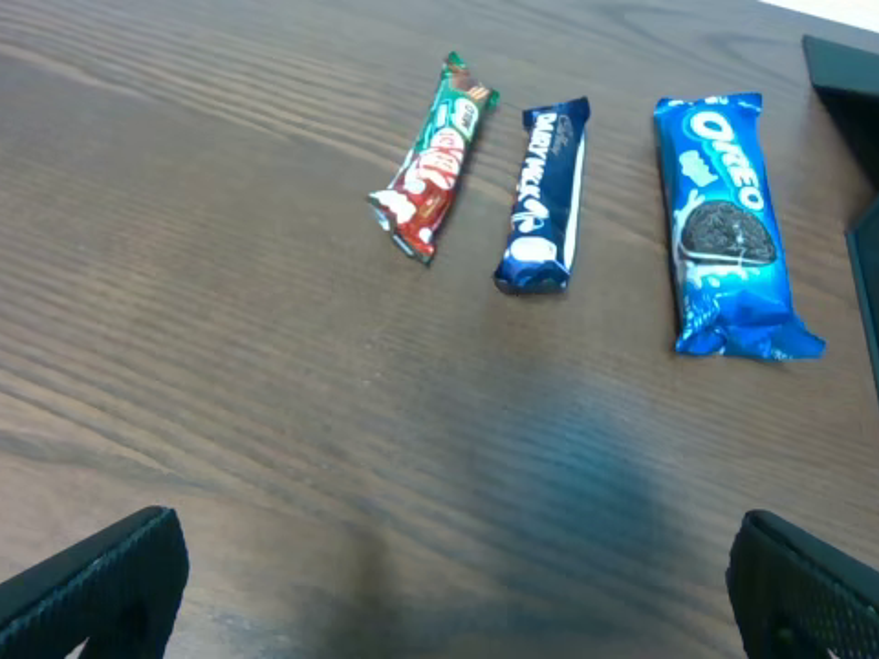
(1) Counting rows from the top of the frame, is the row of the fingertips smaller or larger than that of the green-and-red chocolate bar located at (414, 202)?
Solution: larger
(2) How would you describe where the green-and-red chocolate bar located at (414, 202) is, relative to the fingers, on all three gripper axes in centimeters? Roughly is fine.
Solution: 2 cm left, 1 cm up and 19 cm forward
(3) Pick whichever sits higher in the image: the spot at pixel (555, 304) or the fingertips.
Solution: the spot at pixel (555, 304)
